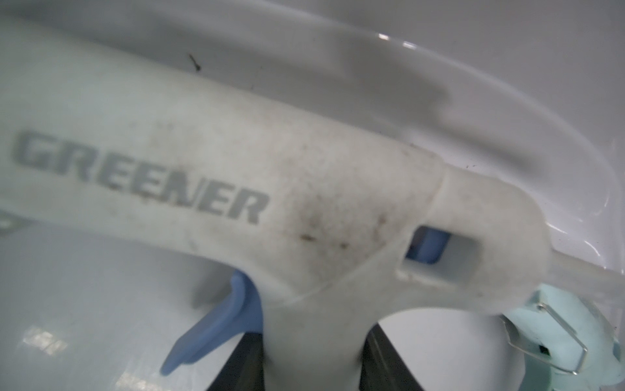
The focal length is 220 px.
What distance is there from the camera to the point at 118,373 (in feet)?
0.28

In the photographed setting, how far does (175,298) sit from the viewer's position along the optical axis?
9.1cm

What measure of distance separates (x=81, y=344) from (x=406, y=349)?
156 mm

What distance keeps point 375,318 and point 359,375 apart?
31 millimetres

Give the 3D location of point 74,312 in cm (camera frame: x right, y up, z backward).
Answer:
(-8.6, -4.0, -7.9)

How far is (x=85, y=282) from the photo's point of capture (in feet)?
0.26

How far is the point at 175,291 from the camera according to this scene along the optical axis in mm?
90

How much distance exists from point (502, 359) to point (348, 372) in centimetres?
16.5

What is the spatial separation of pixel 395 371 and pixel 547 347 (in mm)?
132

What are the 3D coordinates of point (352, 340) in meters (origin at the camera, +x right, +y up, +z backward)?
(0.011, -0.038, -0.061)

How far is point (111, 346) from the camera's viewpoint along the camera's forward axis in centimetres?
8.4

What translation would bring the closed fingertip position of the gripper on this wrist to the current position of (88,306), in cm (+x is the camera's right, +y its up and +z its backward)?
(-8.2, 1.2, 1.5)

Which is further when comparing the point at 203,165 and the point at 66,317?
the point at 66,317

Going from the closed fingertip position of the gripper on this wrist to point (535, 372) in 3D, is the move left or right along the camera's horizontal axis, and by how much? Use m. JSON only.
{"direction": "right", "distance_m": 0.130}

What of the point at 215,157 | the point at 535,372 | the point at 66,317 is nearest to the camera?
the point at 215,157

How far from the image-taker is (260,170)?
0.05m

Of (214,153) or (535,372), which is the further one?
(535,372)

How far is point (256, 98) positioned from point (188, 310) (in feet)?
0.29

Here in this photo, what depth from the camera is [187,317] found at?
93mm

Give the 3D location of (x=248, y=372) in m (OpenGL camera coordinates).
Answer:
(-0.018, -0.048, -0.062)

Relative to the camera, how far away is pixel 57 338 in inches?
3.06

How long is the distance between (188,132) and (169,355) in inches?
3.55

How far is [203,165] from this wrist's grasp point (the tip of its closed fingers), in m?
0.08

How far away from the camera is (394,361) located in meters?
0.07

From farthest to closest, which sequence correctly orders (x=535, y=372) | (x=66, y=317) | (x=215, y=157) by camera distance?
(x=535, y=372), (x=66, y=317), (x=215, y=157)
